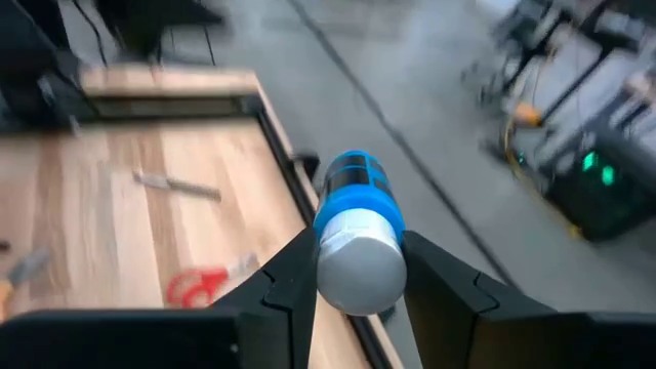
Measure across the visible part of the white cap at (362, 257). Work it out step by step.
Real size: about 3.2 cm
Edges: (362, 209), (362, 315)
Size in pixels = 315 - 209 = 106 px
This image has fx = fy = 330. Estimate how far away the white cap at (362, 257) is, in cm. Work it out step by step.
Distance = focal length * real size / size in pixels = 330 * 3.2 / 106 = 10.0 cm
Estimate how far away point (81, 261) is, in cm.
41.6
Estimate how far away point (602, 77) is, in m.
2.850
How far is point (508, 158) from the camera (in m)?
2.734
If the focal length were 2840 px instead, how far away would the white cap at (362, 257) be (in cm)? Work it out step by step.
Distance = focal length * real size / size in pixels = 2840 * 3.2 / 106 = 85.7 cm
